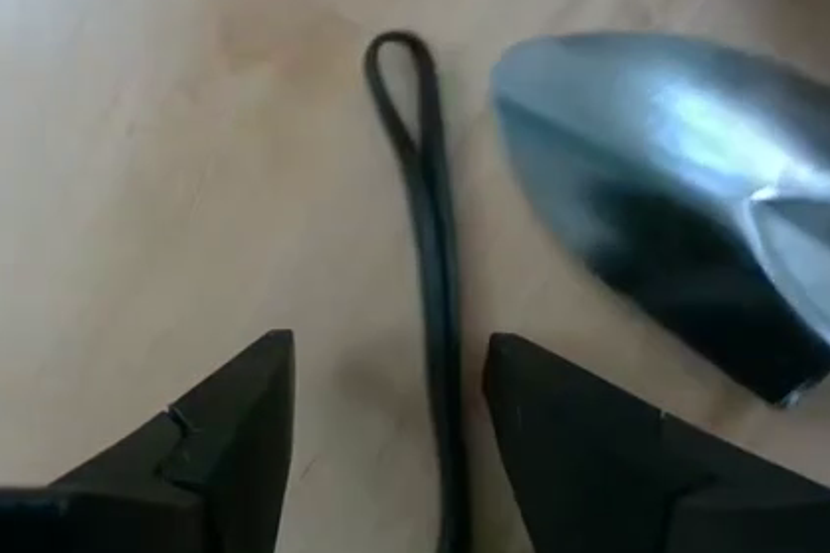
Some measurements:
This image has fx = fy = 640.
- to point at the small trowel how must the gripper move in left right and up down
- 5.1 cm to the right, 3.0 cm up
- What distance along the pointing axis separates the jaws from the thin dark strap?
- about 1.0 cm
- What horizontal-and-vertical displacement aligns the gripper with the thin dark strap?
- 0.5 cm to the right, 3.0 cm up
